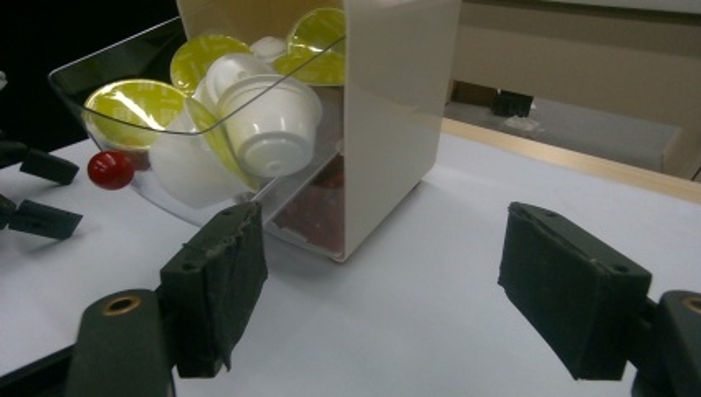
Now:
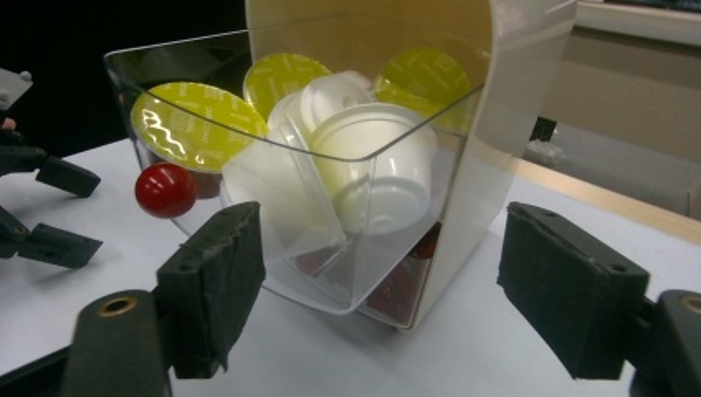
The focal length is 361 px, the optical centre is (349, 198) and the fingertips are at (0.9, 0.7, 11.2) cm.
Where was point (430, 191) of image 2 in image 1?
[314, 138]
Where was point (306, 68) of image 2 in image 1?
[222, 46]
